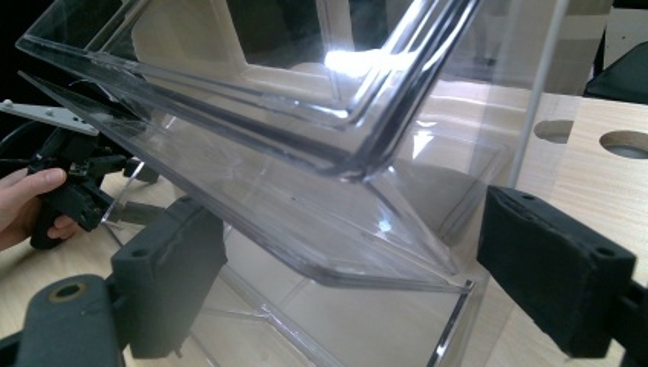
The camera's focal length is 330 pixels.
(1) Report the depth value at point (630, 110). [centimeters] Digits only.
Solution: 37.2
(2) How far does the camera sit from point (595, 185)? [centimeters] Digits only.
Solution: 29.7
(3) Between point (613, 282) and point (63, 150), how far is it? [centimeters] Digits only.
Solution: 41.5
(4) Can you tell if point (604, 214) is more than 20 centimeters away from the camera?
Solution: yes
